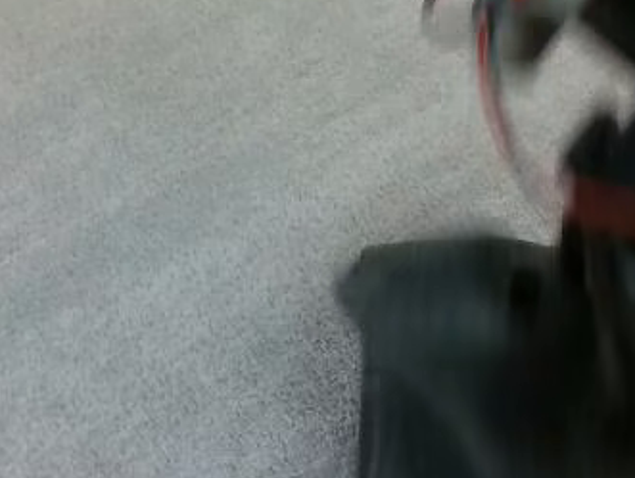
i need the depth for pixel 22,373
Answer in a sentence.
The image puts pixel 22,373 at a depth of 49.7 cm.
i need the depth for pixel 273,417
Answer in a sentence.
The image puts pixel 273,417 at a depth of 48.7 cm.
i need the depth for pixel 217,336
Answer in a sentence.
The image puts pixel 217,336 at a depth of 51.2 cm.
i need the depth for pixel 165,102
Answer in a sentence.
The image puts pixel 165,102 at a depth of 60.7 cm.
i need the depth for pixel 50,432
Answer in a sentence.
The image puts pixel 50,432 at a depth of 47.9 cm.
i need the depth for pixel 20,231
Answer in a sentence.
The image puts pixel 20,231 at a depth of 54.7 cm.
